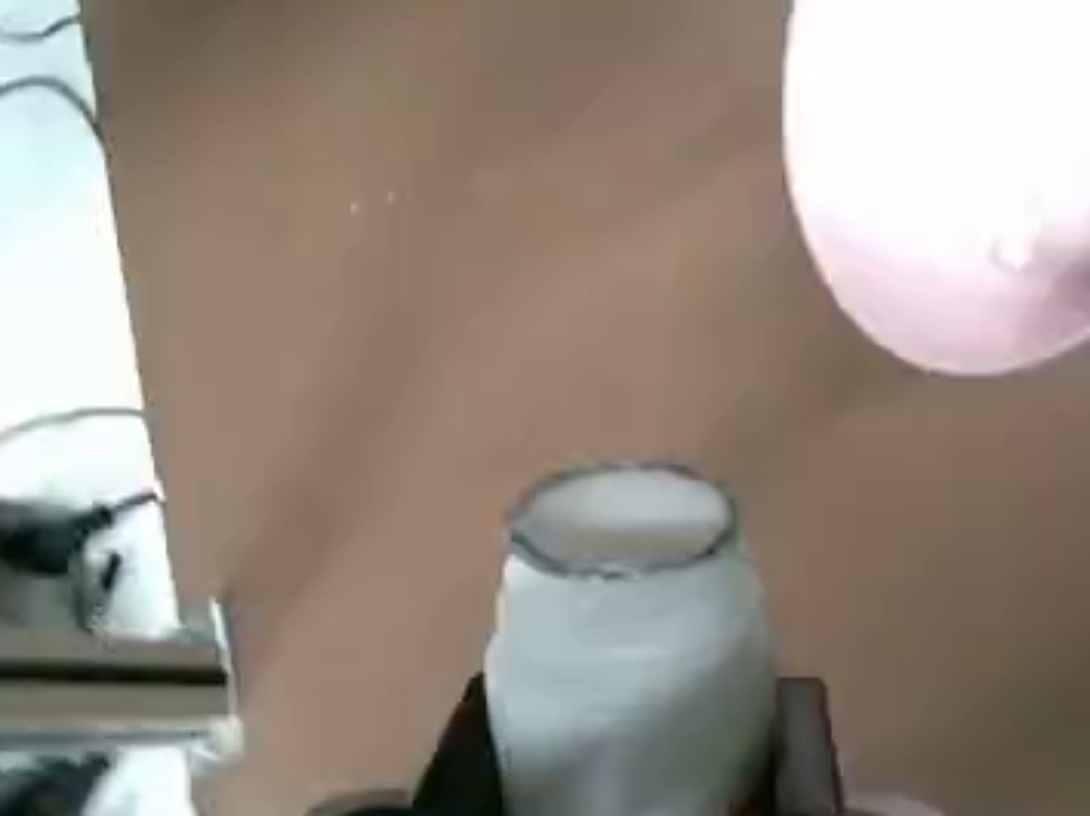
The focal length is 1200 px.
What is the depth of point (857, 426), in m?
0.441
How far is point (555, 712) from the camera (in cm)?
12.5
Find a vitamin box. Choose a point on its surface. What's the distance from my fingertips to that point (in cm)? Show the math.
Where the fingertips would meet: at (650, 737), depth ≈ 15.6 cm
Vitamin box: at (626, 734), depth ≈ 12.4 cm
Ahead = object depth - fingertip depth = 12.4 - 15.6 = -3.2 cm
Right of the fingertips ≈ -0.1 cm
Down from the fingertips ≈ -1.1 cm
Total distance = √(ahead² + right² + down²) = √((-3.2)² + (-0.1)² + (-1.1)²) = 3.4 cm
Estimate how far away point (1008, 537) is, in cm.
40.4
